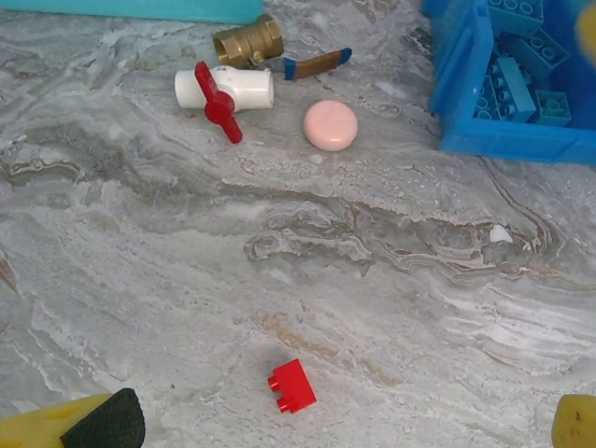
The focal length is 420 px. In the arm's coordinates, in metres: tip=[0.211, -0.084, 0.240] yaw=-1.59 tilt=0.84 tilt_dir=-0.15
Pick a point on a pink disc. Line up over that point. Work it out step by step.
Pink disc: pixel (330, 125)
Spot straight below the gripper: (296, 426)
Offset right in the image ≈ 0.018 m
Offset up in the image ≈ 0.248 m
Image right, in the arm's axes = (cos(yaw), sin(yaw)) = (cos(-1.59), sin(-1.59)) = (-0.019, -1.000)
Image up, in the arm's axes = (-sin(yaw), cos(yaw)) = (1.000, -0.019)
Move = offset right * image right + offset up * image up = 0.018 * (-0.019, -1.000) + 0.248 * (1.000, -0.019) = (0.248, -0.023) m
Goal = tip + move = (0.211, -0.084) + (0.248, -0.023) = (0.459, -0.107) m
Distance to move = sqrt(0.248^2 + (-0.023)^2) = 0.249 m
Already lined up (within 0.02 m)? 0.249 >= 0.02, so no
